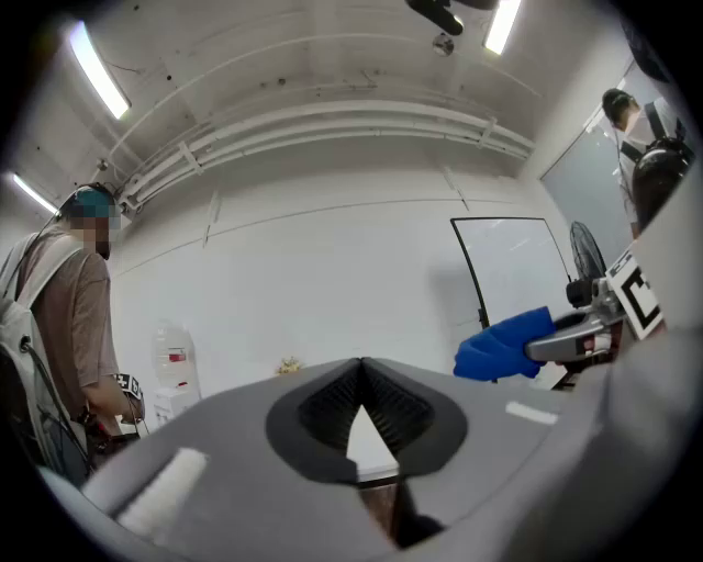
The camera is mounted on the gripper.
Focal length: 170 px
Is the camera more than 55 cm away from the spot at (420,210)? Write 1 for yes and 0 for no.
1
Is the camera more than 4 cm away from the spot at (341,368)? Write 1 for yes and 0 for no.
1
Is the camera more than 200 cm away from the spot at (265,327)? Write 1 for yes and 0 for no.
0
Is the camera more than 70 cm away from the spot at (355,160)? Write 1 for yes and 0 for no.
1
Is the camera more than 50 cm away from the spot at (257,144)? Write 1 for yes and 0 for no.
1
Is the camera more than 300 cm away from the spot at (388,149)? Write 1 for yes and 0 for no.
0
